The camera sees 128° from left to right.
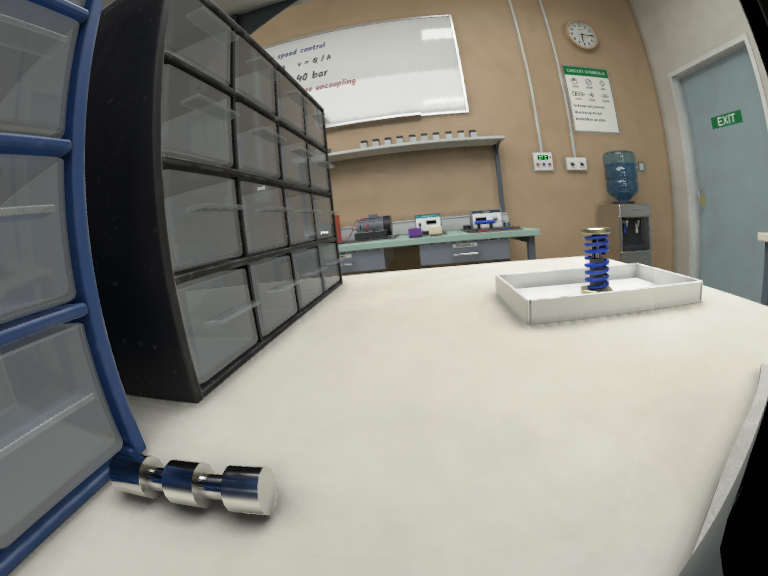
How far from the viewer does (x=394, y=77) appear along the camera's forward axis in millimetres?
2258

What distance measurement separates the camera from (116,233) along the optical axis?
0.545 ft

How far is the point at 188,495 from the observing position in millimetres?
91

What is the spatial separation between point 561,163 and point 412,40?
1.486 m

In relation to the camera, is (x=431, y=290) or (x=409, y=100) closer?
(x=431, y=290)

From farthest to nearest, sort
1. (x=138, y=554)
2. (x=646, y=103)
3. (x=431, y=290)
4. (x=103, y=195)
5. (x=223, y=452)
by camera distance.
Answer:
(x=646, y=103)
(x=431, y=290)
(x=103, y=195)
(x=223, y=452)
(x=138, y=554)

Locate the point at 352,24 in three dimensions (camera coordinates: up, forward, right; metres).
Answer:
(2.124, 2.201, -0.254)

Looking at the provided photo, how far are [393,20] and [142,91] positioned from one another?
2.835 metres

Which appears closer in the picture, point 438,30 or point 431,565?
point 431,565

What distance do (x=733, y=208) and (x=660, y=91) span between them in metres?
1.206

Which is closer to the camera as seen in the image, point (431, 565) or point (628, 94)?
point (431, 565)

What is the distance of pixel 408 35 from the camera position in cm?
217.0

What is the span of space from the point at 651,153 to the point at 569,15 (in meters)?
1.361

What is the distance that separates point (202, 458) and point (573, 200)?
2753 mm

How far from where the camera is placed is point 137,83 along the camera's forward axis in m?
0.146

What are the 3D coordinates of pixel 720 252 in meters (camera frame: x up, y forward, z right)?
(0.269, 1.706, 2.548)

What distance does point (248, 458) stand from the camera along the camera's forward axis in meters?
0.131

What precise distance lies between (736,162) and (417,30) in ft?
8.494

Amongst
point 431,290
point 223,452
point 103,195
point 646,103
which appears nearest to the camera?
point 223,452

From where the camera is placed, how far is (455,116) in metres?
2.282

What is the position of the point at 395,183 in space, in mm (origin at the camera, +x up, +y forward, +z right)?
(763, 2434, 84)

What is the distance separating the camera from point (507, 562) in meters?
0.070

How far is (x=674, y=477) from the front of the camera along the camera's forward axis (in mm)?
78
